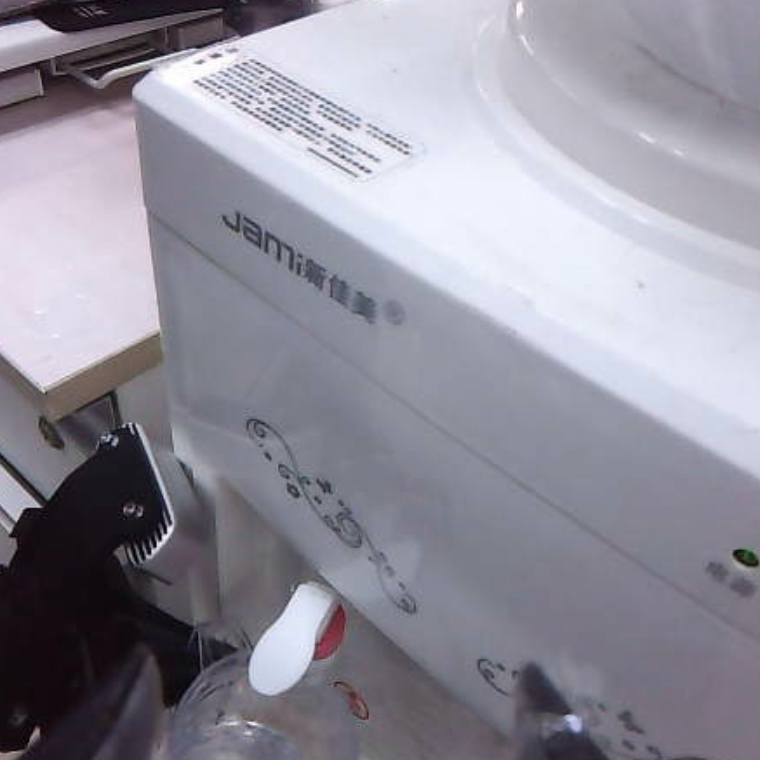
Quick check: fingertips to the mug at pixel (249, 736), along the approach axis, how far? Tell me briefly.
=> About 11.8 centimeters, forward only.
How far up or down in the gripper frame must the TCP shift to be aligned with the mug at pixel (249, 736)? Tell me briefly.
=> 19.4 centimeters down in the tool frame.
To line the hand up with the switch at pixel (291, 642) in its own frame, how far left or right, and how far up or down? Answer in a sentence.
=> It's 3.5 centimeters to the left and 15.0 centimeters down.
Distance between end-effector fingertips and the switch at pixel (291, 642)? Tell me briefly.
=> About 19.9 centimeters straight-line.
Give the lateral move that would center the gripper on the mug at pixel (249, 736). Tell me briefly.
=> Looks like 5.3 centimeters to the left.
